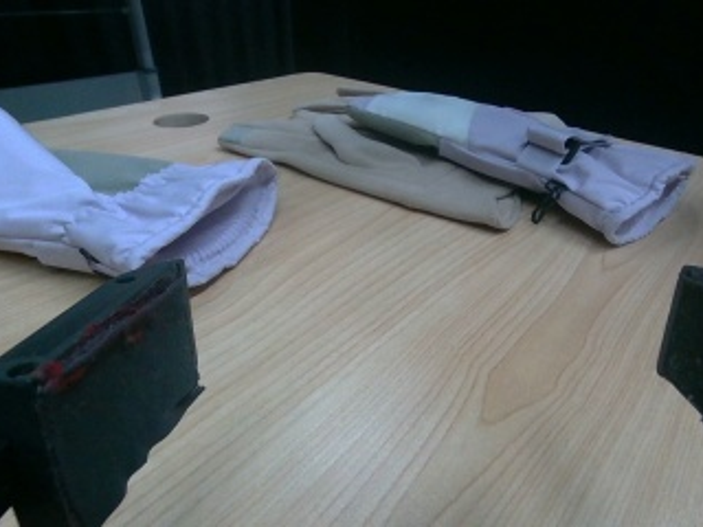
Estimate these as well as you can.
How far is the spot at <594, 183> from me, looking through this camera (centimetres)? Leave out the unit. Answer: 25.6
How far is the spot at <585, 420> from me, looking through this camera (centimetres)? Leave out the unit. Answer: 16.0
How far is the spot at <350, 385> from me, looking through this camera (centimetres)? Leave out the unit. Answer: 17.6
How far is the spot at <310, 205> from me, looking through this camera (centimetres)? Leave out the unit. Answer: 30.4
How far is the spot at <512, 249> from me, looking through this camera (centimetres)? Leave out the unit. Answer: 25.8
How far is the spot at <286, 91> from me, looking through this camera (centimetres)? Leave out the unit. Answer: 56.0
